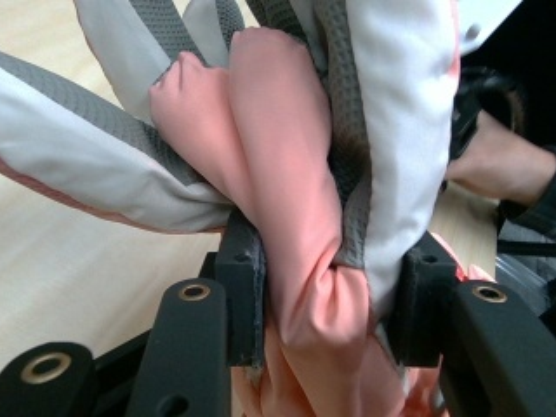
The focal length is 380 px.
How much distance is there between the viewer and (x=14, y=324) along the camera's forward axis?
6.99 inches

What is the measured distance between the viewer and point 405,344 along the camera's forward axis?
79 mm

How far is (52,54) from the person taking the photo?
10.88 inches

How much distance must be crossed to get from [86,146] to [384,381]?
3.34 inches

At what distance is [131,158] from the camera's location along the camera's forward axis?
0.09 meters

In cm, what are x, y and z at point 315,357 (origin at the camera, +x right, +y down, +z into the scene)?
(0.8, 3.2, 8.1)

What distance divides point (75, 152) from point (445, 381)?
91mm

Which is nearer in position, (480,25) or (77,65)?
(480,25)

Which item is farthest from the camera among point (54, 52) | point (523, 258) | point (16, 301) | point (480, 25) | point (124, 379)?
point (523, 258)

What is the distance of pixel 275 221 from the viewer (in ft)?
0.27

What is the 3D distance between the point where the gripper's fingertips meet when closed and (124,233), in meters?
0.15

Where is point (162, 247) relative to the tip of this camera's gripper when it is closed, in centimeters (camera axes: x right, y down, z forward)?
(-8.1, 1.6, 11.4)

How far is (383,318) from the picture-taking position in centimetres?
8.3

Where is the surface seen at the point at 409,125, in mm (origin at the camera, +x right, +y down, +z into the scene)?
(25, -16, 71)

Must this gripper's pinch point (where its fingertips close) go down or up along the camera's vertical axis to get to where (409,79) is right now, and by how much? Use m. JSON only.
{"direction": "up", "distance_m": 0.031}

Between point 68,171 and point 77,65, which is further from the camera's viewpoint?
point 77,65

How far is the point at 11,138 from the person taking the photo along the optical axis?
0.262 ft

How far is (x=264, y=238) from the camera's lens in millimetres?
84

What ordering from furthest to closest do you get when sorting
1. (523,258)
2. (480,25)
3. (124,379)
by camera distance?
(523,258) > (480,25) > (124,379)

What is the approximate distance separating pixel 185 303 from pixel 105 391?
0.062ft

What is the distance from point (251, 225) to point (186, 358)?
0.129ft

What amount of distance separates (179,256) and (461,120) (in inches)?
8.08

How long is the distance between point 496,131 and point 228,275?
0.28m

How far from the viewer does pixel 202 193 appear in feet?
0.31

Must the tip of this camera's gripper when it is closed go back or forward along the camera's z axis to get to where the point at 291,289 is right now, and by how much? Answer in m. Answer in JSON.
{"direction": "back", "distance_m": 0.033}

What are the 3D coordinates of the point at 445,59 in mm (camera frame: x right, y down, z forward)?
(31, -27, 68)
